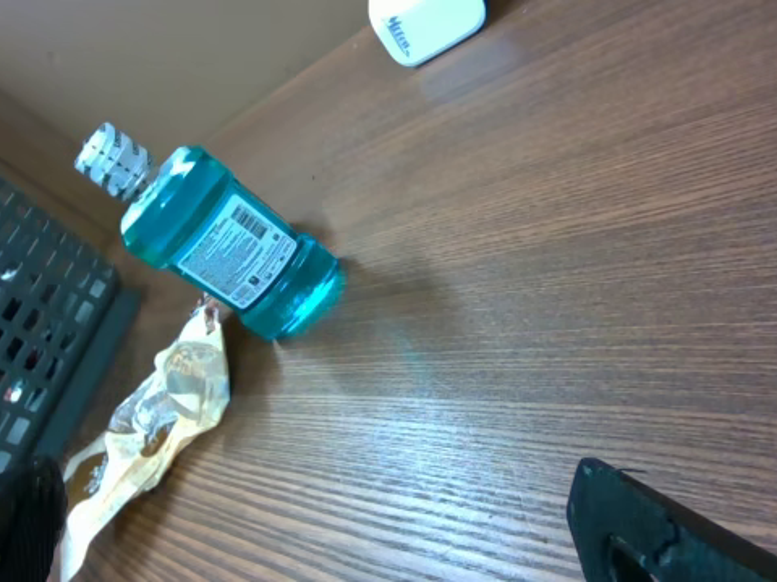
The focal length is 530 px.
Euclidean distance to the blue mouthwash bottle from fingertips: 0.244 meters
